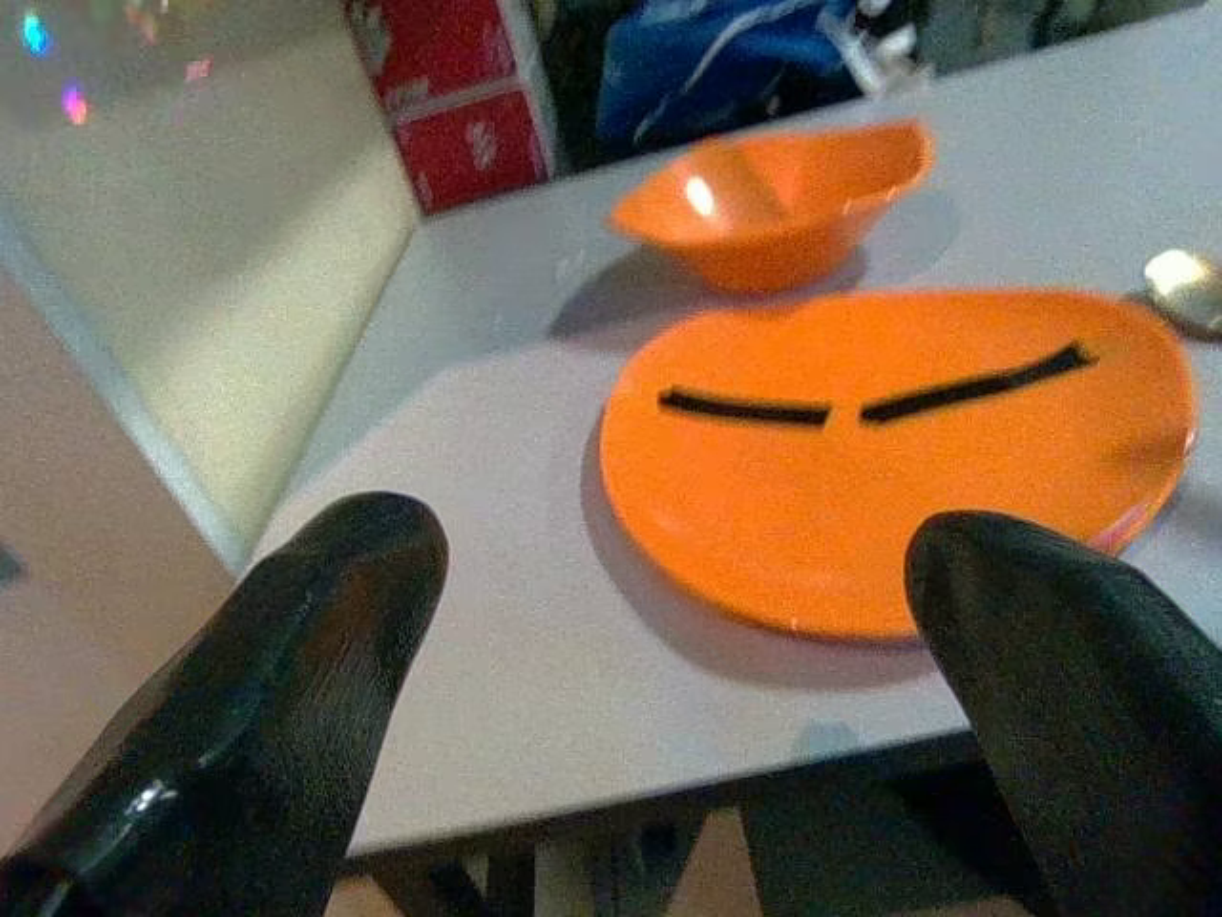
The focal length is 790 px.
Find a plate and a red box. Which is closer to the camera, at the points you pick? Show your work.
Plate: at (900, 447), depth ≈ 30.1 cm
Red box: at (449, 98), depth ≈ 79.2 cm
Compare the depths: 30.1 < 79.2
Closer to the camera: plate
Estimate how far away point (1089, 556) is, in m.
0.08
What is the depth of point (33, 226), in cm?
30.2
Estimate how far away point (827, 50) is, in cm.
79.4
